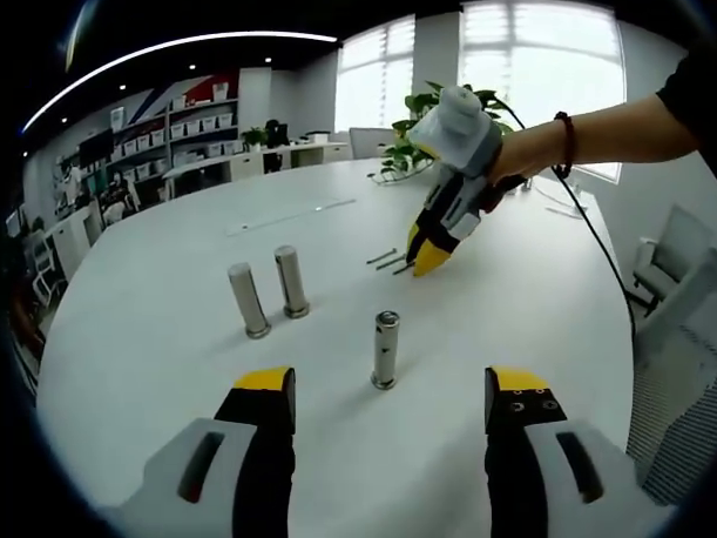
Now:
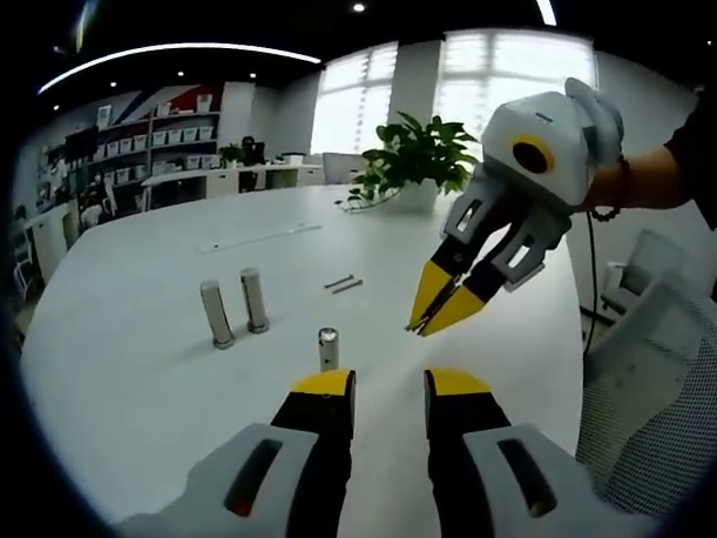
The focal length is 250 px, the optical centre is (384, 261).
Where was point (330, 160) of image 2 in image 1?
[357, 135]
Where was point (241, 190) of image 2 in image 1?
[266, 172]
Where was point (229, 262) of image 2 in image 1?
[260, 243]
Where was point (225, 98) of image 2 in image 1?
[242, 84]
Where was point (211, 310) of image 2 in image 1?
[242, 297]
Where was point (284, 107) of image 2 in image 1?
[304, 88]
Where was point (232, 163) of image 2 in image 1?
[256, 147]
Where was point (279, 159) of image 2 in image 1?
[304, 138]
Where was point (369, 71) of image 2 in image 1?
[387, 45]
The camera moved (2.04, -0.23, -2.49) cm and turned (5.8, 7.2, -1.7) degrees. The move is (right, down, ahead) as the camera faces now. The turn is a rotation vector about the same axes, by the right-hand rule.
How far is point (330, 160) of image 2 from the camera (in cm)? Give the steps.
Match in image 1: (357, 135)
Lens distortion: too large to triangulate
Depth by eye ≈ 164.8 cm
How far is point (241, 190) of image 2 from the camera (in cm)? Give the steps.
Match in image 1: (266, 172)
Lens distortion: too large to triangulate
Depth by eye ≈ 311.5 cm
